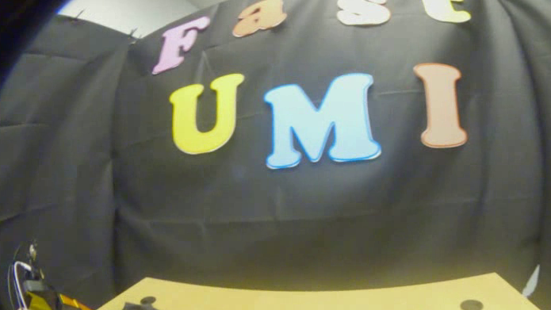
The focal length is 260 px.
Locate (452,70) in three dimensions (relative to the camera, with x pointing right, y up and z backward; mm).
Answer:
(537, 353, -652)

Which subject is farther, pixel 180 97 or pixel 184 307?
pixel 180 97

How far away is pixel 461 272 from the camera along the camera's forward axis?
0.570 m

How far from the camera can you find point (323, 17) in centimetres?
81.1

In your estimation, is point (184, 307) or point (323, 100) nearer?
point (184, 307)

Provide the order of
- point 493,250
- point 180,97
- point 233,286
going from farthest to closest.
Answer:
point 180,97
point 233,286
point 493,250

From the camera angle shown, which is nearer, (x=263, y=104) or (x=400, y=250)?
(x=400, y=250)

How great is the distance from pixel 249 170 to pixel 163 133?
0.430 m

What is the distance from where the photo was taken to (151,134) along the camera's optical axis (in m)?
0.974

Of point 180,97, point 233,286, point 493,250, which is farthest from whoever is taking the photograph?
point 180,97

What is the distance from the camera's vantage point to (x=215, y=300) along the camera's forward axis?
23.04 inches

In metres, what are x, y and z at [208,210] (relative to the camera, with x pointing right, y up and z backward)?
(-0.236, -0.200, -0.838)

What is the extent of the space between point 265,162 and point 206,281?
1.792 feet

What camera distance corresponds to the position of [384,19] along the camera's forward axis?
2.458 ft

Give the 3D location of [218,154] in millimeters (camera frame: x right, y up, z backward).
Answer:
(-194, 9, -849)

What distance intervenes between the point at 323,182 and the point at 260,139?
0.255 metres

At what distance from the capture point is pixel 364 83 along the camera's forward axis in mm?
721

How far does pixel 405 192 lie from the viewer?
65.8 centimetres

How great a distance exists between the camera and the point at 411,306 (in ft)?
1.354

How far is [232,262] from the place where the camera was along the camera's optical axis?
0.795m

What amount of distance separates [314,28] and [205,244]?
3.042ft

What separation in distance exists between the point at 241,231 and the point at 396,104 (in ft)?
2.166

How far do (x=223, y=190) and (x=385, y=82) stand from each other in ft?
2.096
